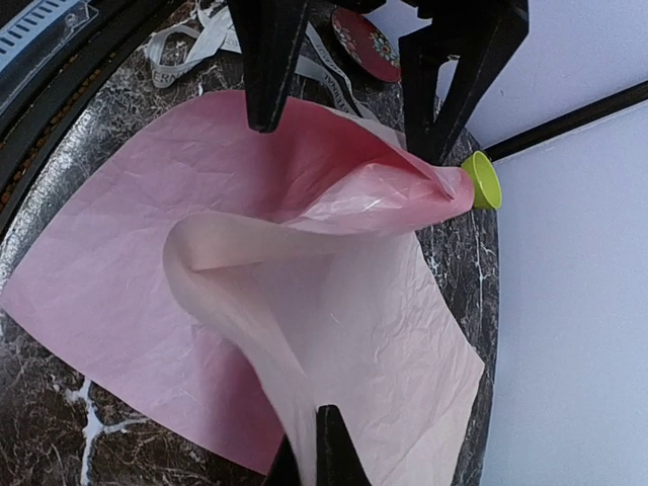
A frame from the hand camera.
**How much larger is the depth of the red patterned disc near (365, 46) than that of the ribbon near (192, 41)? [m] Leave out the unit.**
0.201

**How far into the scene is point (413, 326), counting from the camera? [m] Leave out the unit.**
0.415

**Which would the camera see as farther away: point (39, 160) or point (87, 50)?**
point (87, 50)

